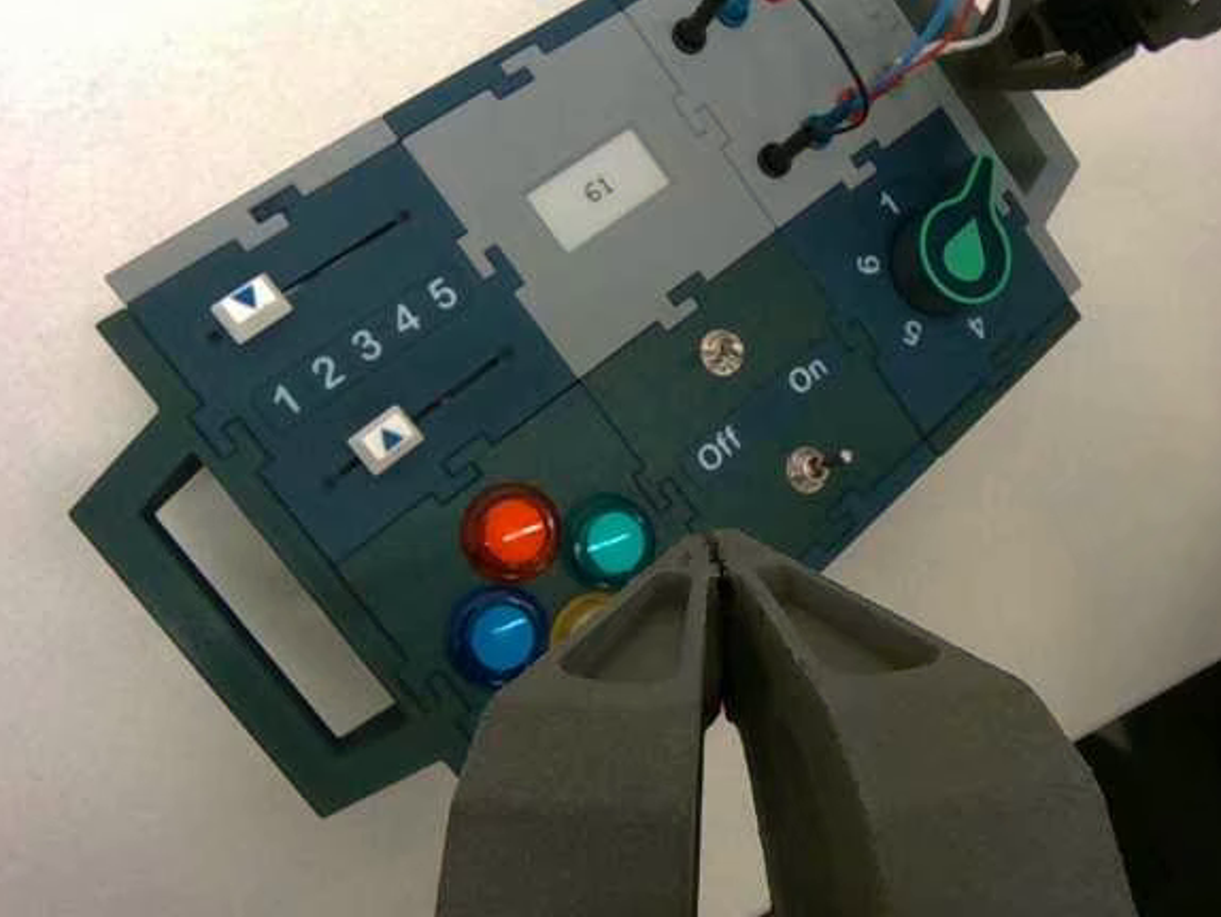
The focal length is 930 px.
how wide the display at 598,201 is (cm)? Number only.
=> 2.5
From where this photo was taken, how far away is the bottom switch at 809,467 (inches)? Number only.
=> 13.4
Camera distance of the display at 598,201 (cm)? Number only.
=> 32.8
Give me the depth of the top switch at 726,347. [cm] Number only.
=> 33.7
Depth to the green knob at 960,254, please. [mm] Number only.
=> 351
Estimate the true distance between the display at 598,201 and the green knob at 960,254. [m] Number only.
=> 0.139
